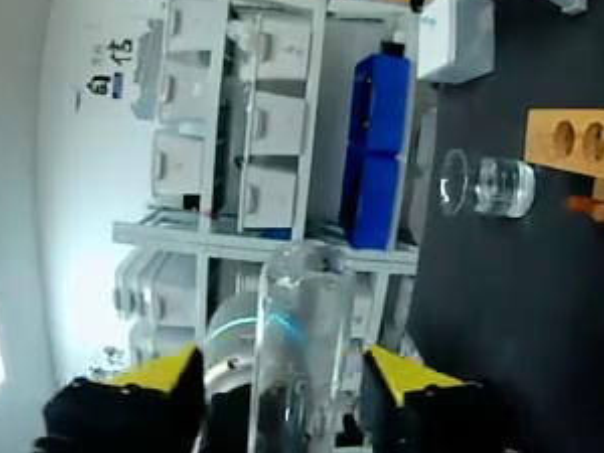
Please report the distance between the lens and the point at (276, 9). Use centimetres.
198.7cm

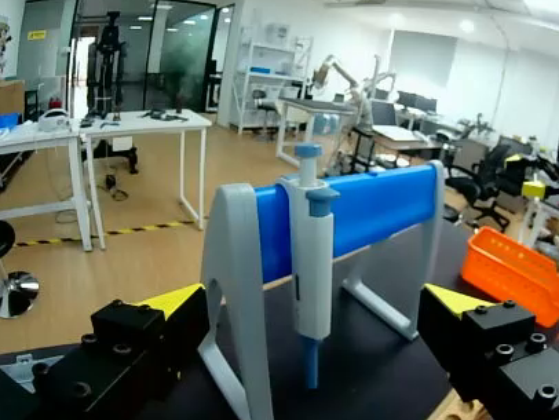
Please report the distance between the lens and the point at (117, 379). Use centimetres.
7.5cm

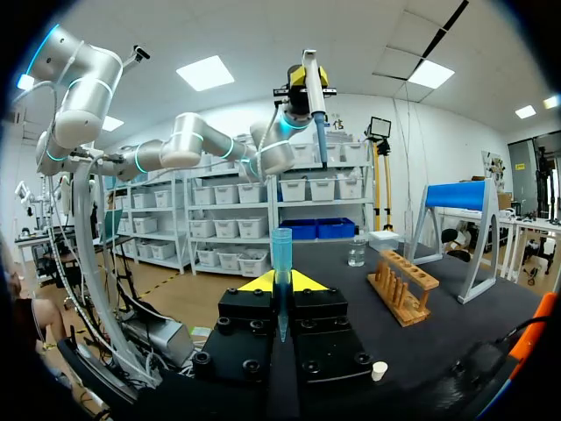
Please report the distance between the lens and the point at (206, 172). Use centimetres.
220.1cm

